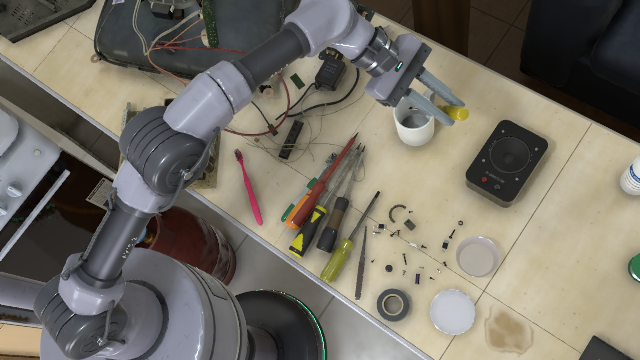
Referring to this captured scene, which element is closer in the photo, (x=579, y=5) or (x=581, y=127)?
(x=581, y=127)

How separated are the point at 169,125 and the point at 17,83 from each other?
1.809 metres

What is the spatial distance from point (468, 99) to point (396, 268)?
1.284ft

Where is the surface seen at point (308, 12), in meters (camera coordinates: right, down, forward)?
(-0.017, -0.245, 0.884)

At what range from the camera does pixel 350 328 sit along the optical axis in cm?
216.7

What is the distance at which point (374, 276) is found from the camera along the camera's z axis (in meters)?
1.205

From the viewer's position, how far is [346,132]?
131.4 centimetres

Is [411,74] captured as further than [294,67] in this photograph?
No

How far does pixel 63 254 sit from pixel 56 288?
101.2cm

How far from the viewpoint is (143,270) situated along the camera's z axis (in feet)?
3.865

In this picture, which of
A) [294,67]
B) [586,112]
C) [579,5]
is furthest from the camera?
[586,112]

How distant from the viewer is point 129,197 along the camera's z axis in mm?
843

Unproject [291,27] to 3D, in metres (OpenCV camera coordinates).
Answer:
(-0.042, -0.222, 0.880)

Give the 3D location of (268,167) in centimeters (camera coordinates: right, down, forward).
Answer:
(-11.3, -2.7, 132.6)

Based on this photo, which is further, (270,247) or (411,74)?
(270,247)

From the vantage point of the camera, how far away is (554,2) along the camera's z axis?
177.0cm

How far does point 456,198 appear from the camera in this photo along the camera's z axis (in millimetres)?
1220

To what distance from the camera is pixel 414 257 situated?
120.0cm

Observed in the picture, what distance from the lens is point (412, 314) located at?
1.167m

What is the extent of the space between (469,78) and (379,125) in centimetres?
21.7

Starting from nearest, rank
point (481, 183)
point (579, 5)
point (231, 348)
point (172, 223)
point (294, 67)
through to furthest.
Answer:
point (481, 183)
point (231, 348)
point (294, 67)
point (579, 5)
point (172, 223)

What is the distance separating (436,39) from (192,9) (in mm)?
742

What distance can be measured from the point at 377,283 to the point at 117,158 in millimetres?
1724
